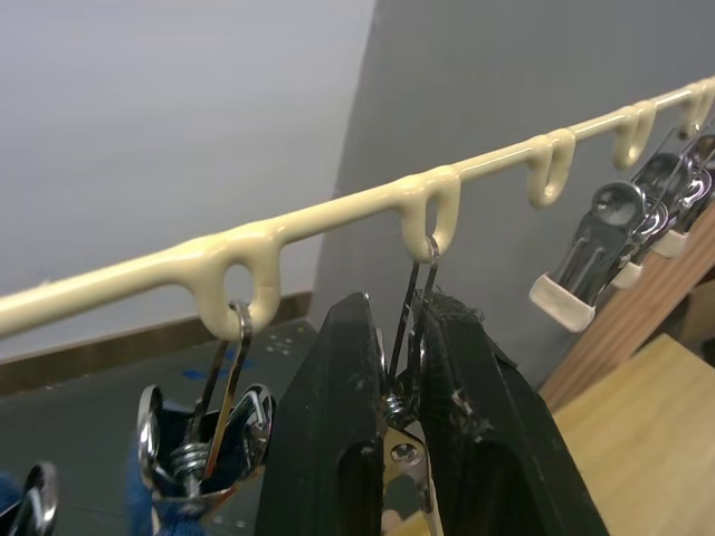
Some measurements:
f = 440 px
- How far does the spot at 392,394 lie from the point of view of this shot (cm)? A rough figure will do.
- It's about 9 cm away.
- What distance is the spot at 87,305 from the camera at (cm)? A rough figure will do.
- Roughly 7 cm.
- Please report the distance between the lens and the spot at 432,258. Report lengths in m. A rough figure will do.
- Depth: 0.10 m.
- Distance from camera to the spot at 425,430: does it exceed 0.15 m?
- No
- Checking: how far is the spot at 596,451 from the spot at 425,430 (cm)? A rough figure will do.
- About 35 cm, straight-line.
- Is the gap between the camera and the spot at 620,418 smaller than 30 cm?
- No
